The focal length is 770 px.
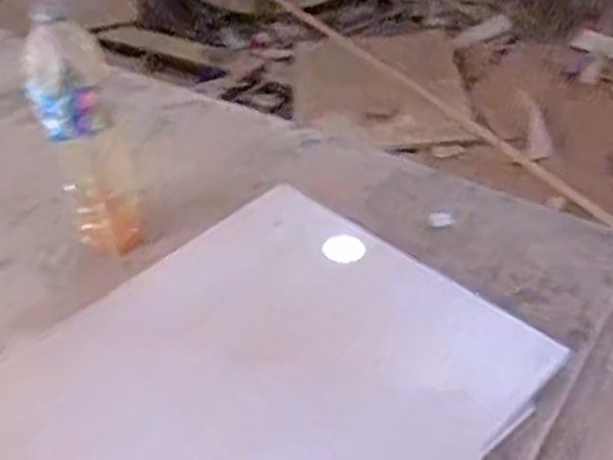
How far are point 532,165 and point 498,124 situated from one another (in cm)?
16.5

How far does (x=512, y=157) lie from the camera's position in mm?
2380

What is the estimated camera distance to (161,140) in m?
1.193

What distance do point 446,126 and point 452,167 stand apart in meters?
0.147

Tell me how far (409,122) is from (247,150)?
4.781 feet

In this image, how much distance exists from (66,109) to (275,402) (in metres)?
0.381

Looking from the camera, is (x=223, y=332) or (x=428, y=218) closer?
(x=223, y=332)

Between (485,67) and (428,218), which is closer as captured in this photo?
(428,218)

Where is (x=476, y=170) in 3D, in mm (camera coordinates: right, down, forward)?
(542, -191, 2438)

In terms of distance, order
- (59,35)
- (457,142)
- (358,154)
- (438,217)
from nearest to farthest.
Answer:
(59,35) → (438,217) → (358,154) → (457,142)

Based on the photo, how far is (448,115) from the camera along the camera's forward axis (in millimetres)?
2481

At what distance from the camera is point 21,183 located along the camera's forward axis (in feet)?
3.626

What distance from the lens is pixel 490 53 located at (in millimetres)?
2587

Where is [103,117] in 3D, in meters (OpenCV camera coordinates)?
(-0.216, -0.120, 0.824)

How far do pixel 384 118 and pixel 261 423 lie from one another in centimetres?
204.2

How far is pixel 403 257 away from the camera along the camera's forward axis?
879 mm

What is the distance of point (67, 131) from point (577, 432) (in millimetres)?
613

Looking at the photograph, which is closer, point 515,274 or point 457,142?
point 515,274

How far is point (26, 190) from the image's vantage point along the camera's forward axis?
3.582 feet

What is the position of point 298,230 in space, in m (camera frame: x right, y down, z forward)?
(-0.010, 0.000, 0.932)

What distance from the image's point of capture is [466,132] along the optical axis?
2.421 meters

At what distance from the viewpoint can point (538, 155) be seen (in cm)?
235.5

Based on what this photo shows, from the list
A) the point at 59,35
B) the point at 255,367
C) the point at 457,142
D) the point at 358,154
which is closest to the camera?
the point at 255,367
